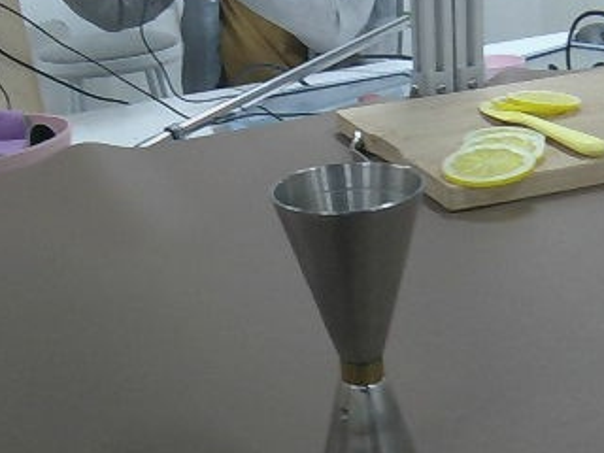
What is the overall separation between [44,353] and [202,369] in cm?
8.8

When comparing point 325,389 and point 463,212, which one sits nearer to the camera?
point 325,389

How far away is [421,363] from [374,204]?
5.20 inches

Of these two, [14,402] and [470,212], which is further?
[470,212]

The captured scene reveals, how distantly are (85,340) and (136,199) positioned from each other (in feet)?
0.731

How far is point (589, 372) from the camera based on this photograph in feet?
1.223

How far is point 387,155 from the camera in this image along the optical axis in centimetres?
67.1

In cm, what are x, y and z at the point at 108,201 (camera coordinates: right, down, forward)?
(-14.4, -1.9, 65.5)

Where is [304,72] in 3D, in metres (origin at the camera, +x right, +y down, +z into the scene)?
(0.004, -0.219, 1.283)

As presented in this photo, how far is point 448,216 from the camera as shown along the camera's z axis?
0.560 meters

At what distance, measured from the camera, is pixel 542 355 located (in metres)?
0.390

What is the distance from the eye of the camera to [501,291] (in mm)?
455

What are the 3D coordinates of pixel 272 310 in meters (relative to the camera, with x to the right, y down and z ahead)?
(-0.015, 0.044, 0.459)

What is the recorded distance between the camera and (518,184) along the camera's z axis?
567 millimetres

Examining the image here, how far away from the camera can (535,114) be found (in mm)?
691

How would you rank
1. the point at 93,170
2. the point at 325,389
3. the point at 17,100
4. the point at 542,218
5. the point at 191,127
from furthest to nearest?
1. the point at 17,100
2. the point at 191,127
3. the point at 93,170
4. the point at 542,218
5. the point at 325,389

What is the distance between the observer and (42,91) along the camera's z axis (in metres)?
1.338

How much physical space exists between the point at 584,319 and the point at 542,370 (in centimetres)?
5.2

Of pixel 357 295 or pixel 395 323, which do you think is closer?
pixel 357 295

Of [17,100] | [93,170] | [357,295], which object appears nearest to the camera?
[357,295]

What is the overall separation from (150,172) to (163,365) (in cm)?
32.2

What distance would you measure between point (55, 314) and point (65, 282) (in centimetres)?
4.5

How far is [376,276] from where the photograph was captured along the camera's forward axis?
262 millimetres
